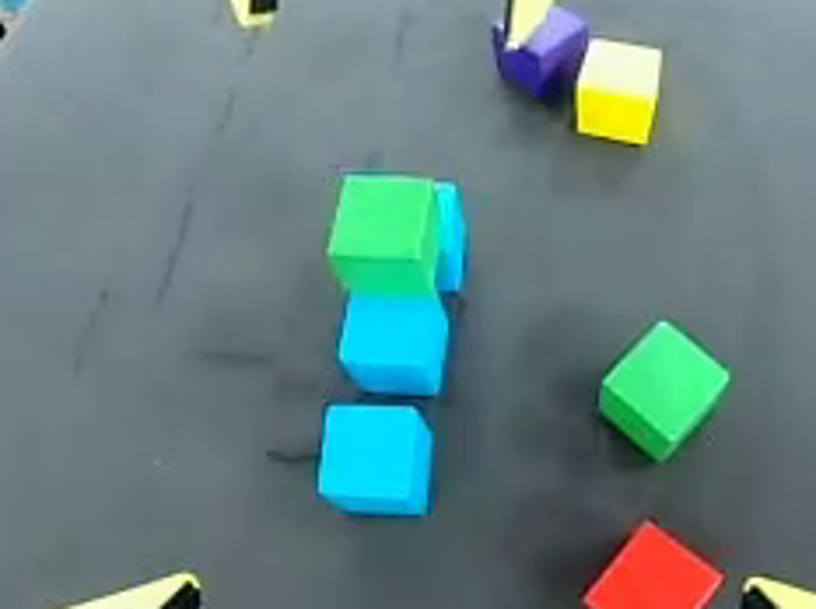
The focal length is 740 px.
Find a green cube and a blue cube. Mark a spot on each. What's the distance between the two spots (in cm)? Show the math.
Green cube: at (663, 390), depth ≈ 22.6 cm
Blue cube: at (376, 463), depth ≈ 22.7 cm
Offset in the image plane ≈ 9.3 cm
Depth offset = 22.7 − 22.6 = 0.1 cm
Total distance = √(offset in the image plane² + depth offset²) = √(9.3² + 0.1²) = 9.3 cm
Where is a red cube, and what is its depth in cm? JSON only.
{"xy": [656, 586], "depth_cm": 20.1}
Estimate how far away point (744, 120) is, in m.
0.302
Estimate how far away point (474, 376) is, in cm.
26.8
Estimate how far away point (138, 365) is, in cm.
28.8
